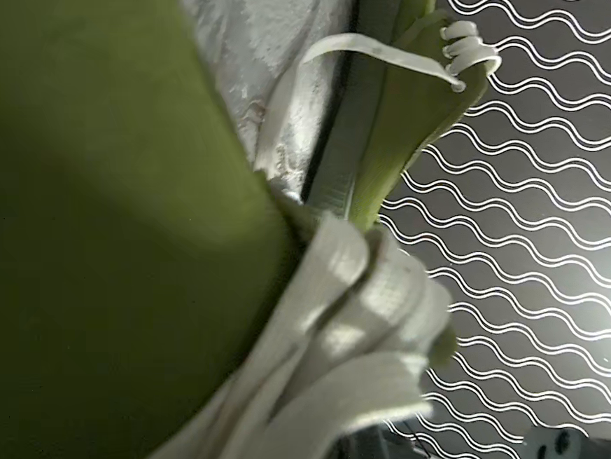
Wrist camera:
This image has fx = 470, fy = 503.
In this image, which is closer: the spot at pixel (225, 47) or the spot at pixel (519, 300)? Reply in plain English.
The spot at pixel (225, 47) is the nearer one.

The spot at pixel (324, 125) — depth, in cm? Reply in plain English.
Roughly 32 centimeters.

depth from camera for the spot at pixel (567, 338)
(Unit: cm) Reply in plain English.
Its depth is about 68 centimeters.

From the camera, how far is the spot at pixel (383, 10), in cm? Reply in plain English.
It's 28 centimeters away.

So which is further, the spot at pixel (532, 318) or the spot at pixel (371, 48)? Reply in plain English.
I'd go with the spot at pixel (532, 318).

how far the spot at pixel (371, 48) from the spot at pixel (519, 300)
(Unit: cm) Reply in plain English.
Roughly 55 centimeters in a straight line.

